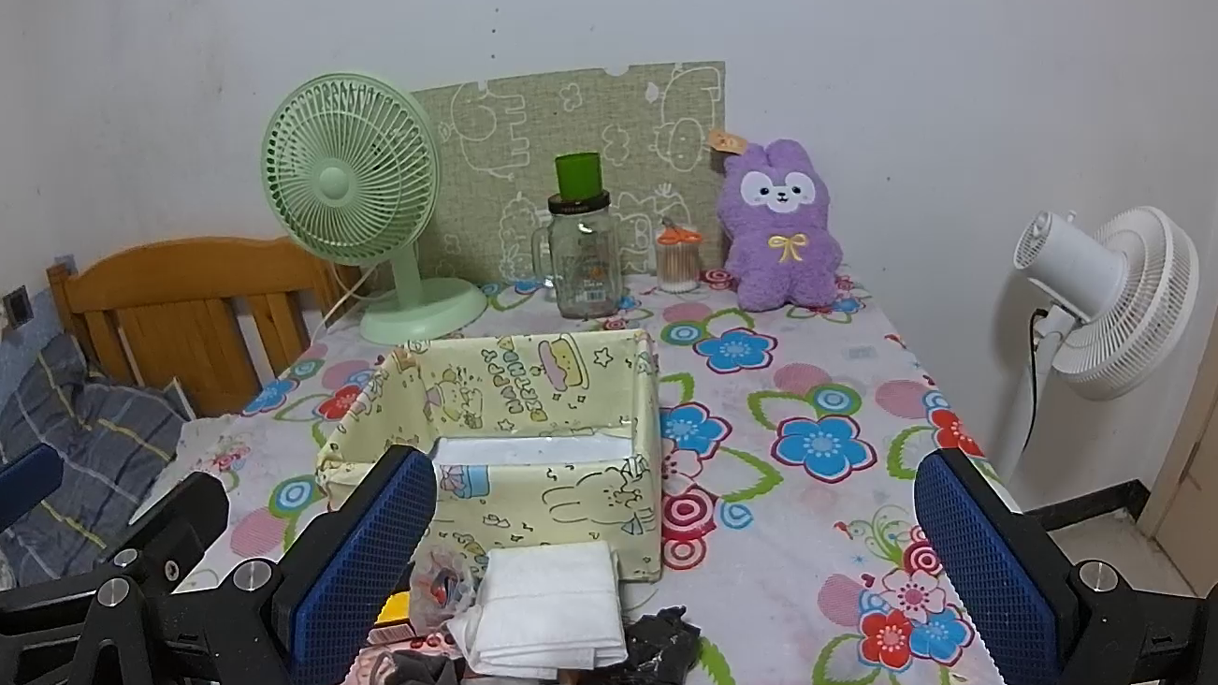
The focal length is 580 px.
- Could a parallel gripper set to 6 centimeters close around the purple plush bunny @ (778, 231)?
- No.
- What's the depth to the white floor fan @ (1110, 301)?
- 60.9 centimeters.
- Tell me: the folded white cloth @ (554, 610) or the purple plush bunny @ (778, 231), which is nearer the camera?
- The folded white cloth.
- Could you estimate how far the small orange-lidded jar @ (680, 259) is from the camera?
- 70.7 centimeters.
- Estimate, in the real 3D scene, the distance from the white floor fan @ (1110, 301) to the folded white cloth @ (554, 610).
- 75.2 centimeters.
